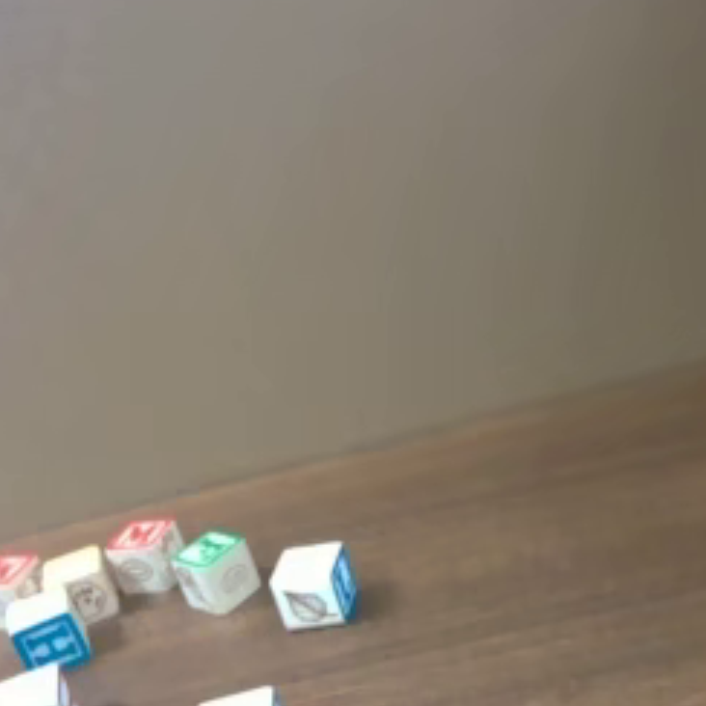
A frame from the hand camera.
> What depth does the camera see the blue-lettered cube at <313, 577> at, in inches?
17.5
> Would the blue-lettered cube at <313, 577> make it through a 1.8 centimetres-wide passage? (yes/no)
No
